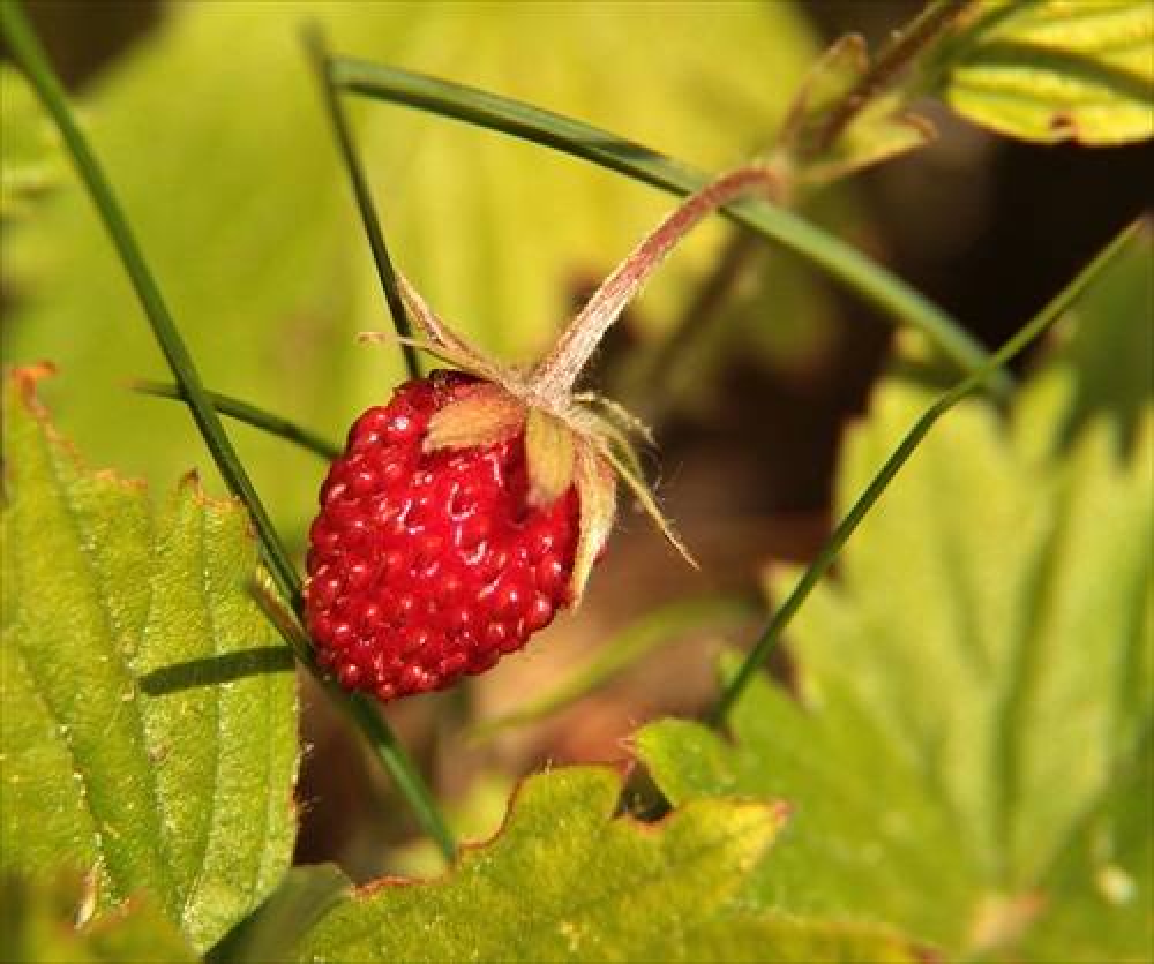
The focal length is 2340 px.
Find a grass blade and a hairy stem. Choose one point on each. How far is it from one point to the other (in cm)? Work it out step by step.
Grass blade: pixel (672, 183), depth ≈ 10.2 cm
Hairy stem: pixel (635, 277), depth ≈ 9.3 cm
Gap in the image plane ≈ 0.5 cm
Depth gap = 10.2 - 9.3 = 0.9 cm
Total distance = sqrt(gap in the image plane^2 + depth gap^2) = sqrt(0.5^2 + 0.9^2) = 1.0 cm
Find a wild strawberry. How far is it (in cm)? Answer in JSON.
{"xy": [476, 499], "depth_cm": 8.7}
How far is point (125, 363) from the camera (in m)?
0.15
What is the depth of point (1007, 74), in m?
0.11
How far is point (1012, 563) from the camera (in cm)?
13.1
